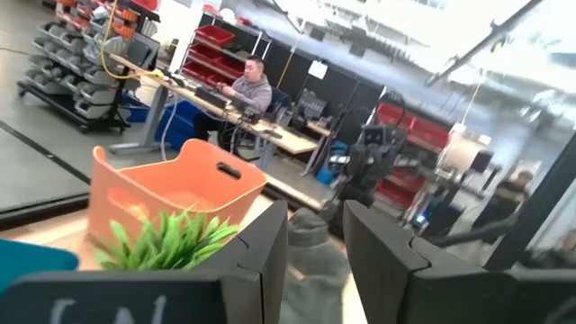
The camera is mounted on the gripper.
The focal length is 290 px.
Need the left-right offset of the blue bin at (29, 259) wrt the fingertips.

Left: 0.254 m.

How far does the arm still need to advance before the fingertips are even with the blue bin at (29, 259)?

0.125 m.

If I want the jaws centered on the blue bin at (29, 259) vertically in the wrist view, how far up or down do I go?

Down: 0.119 m.

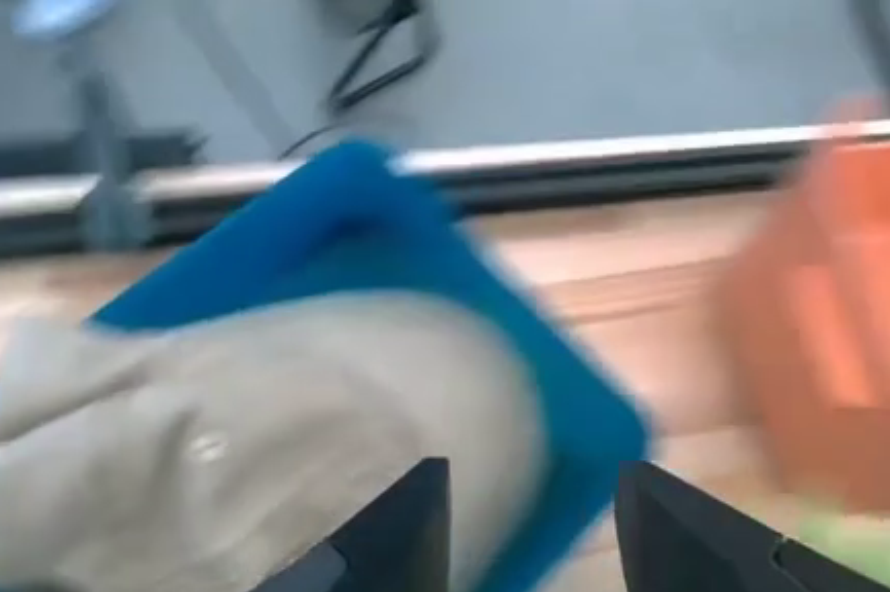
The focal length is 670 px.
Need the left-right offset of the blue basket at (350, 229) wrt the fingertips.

Left: 0.073 m.

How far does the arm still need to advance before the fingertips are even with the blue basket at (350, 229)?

0.238 m.

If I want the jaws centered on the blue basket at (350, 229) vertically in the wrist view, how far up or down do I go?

Up: 0.012 m.

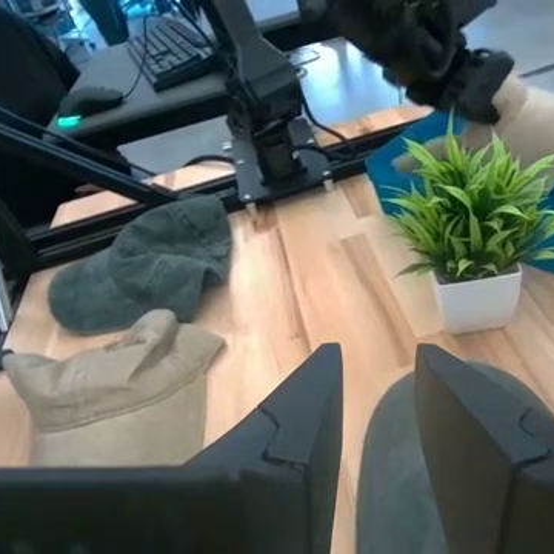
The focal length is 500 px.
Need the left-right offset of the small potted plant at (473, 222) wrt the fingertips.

Right: 0.084 m.

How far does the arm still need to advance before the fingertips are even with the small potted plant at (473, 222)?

0.243 m.

